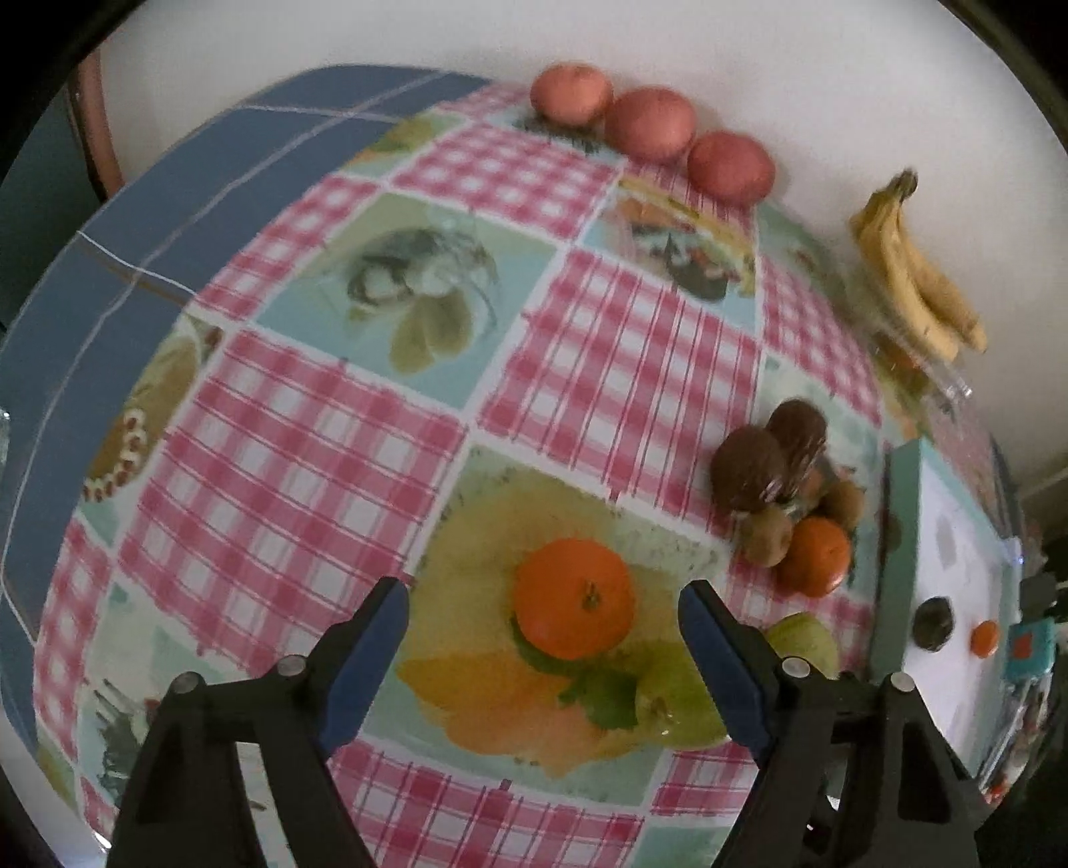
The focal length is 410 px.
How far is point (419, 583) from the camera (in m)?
0.131
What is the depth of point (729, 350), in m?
0.199
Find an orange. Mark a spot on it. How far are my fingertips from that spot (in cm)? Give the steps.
Where the fingertips would meet: pixel (540, 576), depth ~ 13.1 cm
Orange: pixel (575, 598), depth ~ 11.2 cm
Ahead = object depth - fingertip depth = 11.2 - 13.1 = -1.9 cm
Right of the fingertips ~ 1.0 cm
Down from the fingertips ~ 0.2 cm
Total distance = sqrt(ahead**2 + right**2 + down**2) = sqrt((-1.9)**2 + 1.0**2 + 0.2**2) = 2.2 cm
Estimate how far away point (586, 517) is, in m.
0.153
